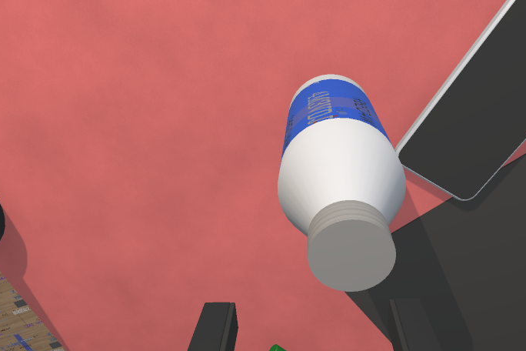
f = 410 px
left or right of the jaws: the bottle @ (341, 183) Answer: right
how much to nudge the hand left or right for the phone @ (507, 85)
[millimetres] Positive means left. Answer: -129
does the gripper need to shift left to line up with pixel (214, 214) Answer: yes
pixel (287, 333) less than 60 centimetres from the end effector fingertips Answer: yes
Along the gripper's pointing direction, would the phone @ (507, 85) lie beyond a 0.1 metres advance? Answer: yes
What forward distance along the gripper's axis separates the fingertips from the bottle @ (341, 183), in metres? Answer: 0.044
